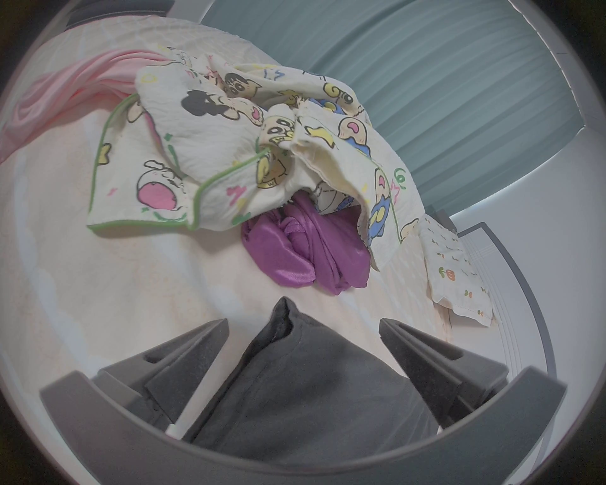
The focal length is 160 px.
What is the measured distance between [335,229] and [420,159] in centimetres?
140.9

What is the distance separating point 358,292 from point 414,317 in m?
0.23

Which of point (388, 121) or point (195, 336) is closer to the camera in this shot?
point (195, 336)

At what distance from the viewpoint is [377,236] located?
0.12 meters

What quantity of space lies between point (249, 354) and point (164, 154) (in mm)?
133

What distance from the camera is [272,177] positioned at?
0.303ft

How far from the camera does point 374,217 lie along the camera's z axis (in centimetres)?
9.8

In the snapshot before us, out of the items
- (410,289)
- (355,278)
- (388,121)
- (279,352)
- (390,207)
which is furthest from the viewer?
(388,121)

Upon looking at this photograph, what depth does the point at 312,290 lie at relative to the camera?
14.1 cm

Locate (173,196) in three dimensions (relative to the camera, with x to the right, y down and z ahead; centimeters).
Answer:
(-7.1, -2.5, 7.4)

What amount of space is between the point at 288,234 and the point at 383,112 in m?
1.37

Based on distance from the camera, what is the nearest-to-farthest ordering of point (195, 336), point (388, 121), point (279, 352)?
1. point (195, 336)
2. point (279, 352)
3. point (388, 121)

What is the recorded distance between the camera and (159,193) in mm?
69

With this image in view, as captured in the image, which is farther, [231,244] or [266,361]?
[231,244]

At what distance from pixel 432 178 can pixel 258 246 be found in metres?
1.52

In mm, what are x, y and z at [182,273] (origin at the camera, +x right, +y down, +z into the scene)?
(-69, 18, 81)

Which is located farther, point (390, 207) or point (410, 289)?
point (410, 289)

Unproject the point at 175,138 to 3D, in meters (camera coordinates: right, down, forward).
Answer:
(-0.074, -0.061, 0.071)

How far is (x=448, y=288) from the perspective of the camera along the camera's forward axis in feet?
1.47

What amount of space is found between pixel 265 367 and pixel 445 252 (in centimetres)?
84.2

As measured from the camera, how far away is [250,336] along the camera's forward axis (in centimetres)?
9.1

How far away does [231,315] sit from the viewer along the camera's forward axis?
0.09 meters

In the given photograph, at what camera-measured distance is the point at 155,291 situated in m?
0.07
